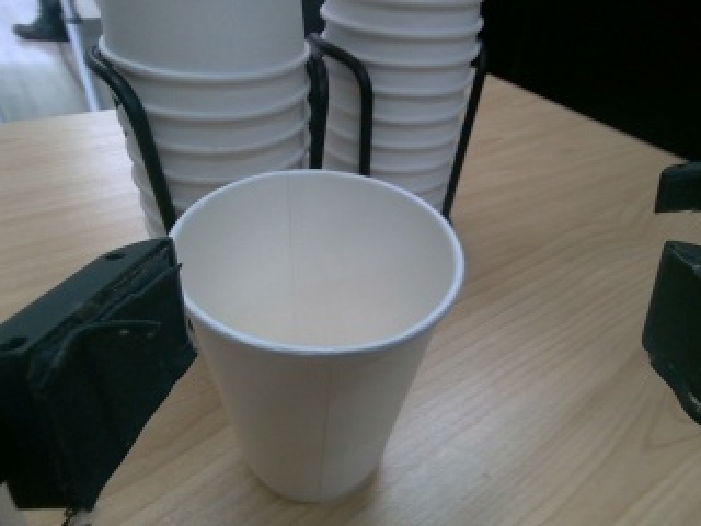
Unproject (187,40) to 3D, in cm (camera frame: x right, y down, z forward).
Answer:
(-5.9, -8.1, 17.8)

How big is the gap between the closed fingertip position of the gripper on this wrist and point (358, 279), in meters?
0.086

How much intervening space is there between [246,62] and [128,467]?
17.1cm

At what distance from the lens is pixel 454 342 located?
0.264m

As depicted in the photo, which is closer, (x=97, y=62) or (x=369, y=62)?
(x=97, y=62)

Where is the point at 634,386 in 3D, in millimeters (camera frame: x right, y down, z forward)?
(153, 67, 245)

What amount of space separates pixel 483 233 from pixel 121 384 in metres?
0.311

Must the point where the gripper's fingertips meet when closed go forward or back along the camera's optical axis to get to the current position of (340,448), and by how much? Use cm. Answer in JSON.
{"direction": "forward", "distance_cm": 5.1}

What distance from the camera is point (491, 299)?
0.962 feet

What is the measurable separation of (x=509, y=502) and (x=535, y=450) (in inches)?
1.20

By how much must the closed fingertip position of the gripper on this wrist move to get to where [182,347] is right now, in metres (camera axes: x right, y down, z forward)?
(-0.041, 0.019, -0.023)

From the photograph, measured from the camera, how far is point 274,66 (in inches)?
7.73

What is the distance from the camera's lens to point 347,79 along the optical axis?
0.242m

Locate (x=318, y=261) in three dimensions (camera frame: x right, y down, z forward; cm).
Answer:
(-1.2, 0.0, 19.3)

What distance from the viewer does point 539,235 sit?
1.154 feet

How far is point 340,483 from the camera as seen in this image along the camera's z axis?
0.184 meters

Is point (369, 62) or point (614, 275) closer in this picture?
point (369, 62)

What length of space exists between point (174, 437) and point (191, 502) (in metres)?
0.031

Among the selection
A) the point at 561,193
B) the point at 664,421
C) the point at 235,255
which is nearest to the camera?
the point at 235,255

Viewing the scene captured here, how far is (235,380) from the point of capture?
134 millimetres

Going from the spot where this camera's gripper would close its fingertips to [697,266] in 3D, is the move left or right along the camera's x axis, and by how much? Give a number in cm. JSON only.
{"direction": "right", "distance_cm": 4.0}

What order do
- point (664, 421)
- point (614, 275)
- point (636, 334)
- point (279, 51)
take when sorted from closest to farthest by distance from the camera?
1. point (279, 51)
2. point (664, 421)
3. point (636, 334)
4. point (614, 275)

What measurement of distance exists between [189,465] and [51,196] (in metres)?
0.246

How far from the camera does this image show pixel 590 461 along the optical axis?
211 millimetres

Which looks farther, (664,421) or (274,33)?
(664,421)

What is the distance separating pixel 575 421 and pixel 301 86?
20.7 centimetres

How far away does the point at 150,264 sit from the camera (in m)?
0.081
